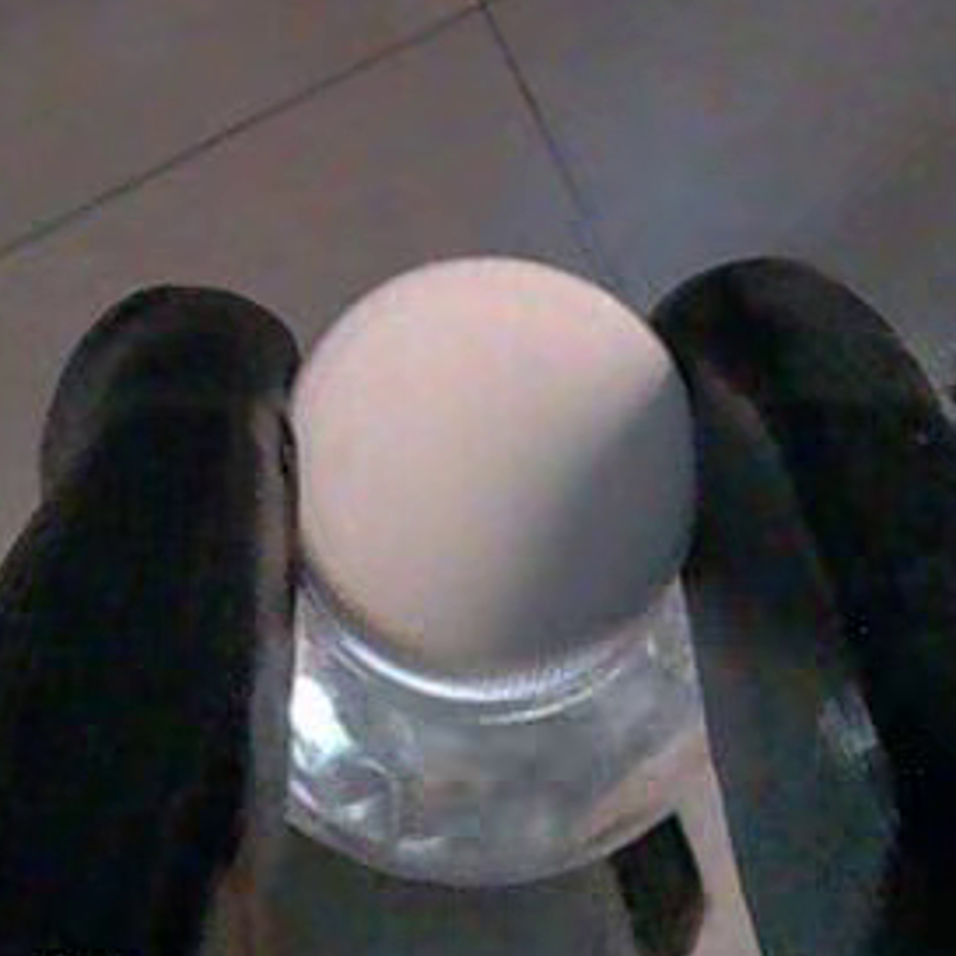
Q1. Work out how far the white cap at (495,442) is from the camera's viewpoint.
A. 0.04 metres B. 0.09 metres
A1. B

